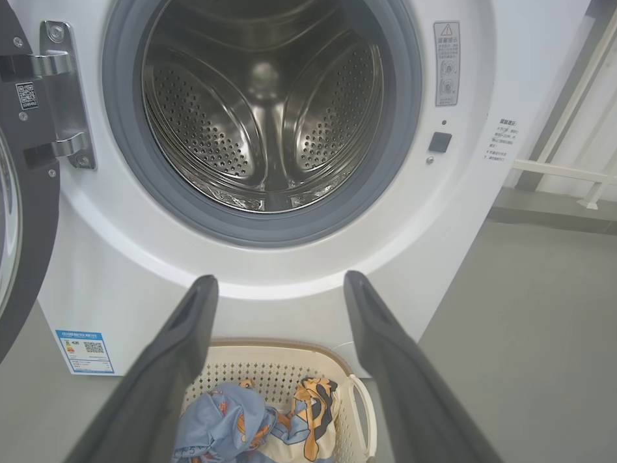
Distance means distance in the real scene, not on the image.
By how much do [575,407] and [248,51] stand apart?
0.91 m

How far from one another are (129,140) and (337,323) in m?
0.37

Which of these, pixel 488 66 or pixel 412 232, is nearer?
pixel 488 66

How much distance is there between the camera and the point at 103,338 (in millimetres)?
452

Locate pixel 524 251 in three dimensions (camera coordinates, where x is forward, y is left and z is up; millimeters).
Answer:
(1132, -732, -66)

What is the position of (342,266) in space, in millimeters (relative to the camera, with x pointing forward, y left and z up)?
(451, -45, -48)

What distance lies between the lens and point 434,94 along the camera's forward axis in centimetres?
33.7

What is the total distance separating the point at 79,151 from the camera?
30.4 centimetres

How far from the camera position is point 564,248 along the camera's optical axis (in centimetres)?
118.9

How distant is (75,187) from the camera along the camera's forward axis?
1.067 ft

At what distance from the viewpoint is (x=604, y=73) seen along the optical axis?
3.479 feet

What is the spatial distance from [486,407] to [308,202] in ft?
1.72

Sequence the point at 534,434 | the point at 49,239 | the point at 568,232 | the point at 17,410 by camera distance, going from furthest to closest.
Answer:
1. the point at 568,232
2. the point at 534,434
3. the point at 17,410
4. the point at 49,239

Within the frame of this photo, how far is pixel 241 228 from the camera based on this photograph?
0.40 m

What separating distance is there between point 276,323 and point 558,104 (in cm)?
127.2

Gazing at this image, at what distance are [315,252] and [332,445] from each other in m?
0.25

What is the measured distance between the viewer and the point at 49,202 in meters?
0.27

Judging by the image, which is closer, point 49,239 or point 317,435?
point 49,239

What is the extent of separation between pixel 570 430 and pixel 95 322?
32.63 inches

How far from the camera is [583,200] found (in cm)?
133.8

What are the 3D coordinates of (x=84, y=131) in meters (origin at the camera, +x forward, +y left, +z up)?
(0.293, 0.217, 0.097)

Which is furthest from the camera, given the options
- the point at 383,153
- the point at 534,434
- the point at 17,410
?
the point at 534,434

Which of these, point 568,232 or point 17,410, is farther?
point 568,232
